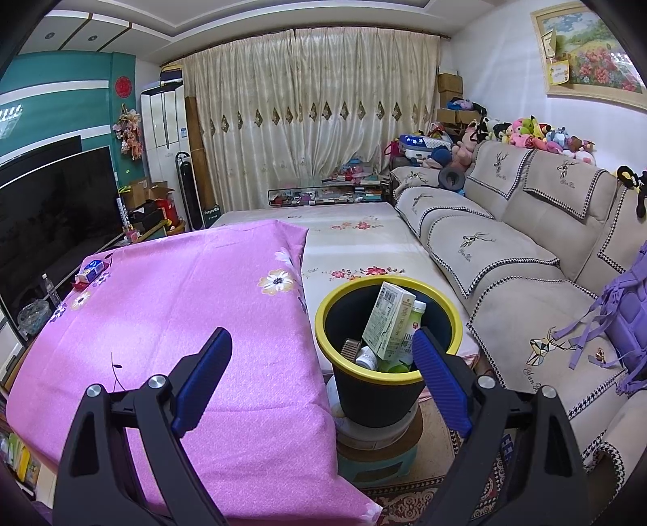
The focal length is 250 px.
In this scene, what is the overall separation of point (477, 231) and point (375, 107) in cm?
207.7

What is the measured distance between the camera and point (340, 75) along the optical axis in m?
2.20

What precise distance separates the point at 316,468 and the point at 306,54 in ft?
10.46

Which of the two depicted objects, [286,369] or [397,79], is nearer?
[286,369]

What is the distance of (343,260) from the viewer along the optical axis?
4.968 ft

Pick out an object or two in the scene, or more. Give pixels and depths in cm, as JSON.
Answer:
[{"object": "beige sofa", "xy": [506, 259], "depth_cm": 83.0}, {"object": "pale carton", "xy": [388, 320], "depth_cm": 40.2}]

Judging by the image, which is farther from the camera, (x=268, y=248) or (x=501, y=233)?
(x=501, y=233)

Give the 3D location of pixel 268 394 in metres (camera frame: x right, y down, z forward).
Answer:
(-0.054, 0.133, 0.227)

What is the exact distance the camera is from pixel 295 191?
271.0 cm

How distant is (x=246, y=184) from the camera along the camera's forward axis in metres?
2.87

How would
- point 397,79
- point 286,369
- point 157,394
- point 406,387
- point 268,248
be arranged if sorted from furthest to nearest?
1. point 397,79
2. point 268,248
3. point 406,387
4. point 286,369
5. point 157,394

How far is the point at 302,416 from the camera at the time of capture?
0.669 ft

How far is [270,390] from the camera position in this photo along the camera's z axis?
0.760 feet

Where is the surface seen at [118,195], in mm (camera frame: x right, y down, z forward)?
(-1832, -629, 1622)

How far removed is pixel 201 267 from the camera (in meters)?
0.46

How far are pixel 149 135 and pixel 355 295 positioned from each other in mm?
2817

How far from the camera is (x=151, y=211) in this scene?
6.412ft

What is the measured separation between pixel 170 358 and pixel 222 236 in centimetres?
34.6
